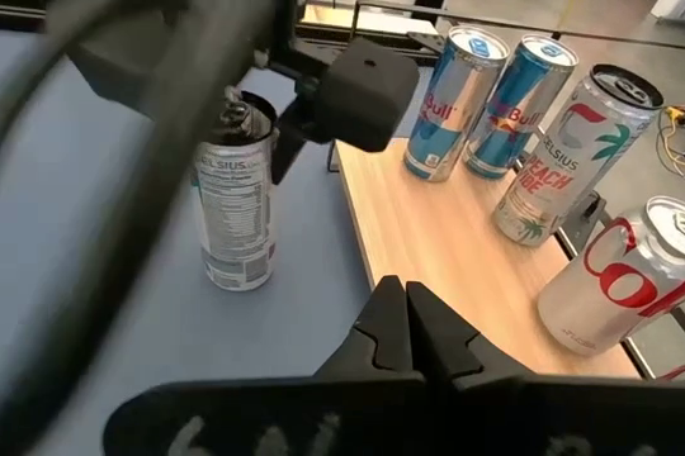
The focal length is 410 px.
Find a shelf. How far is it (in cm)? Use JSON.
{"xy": [466, 253], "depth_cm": 37.0}
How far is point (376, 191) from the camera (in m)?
0.395
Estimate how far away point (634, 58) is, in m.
3.239
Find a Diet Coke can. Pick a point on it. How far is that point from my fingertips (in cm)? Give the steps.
Where the fingertips would meet: pixel (408, 300), depth ≈ 10.9 cm
Diet Coke can: pixel (628, 279), depth ≈ 25.6 cm
Ahead = object depth - fingertip depth = 25.6 - 10.9 = 14.7 cm
Right of the fingertips ≈ 15.2 cm
Down from the fingertips ≈ 1.2 cm
Total distance = sqrt(ahead^2 + right^2 + down^2) = sqrt(14.7^2 + 15.2^2 + 1.2^2) = 21.2 cm
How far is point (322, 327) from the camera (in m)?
0.344
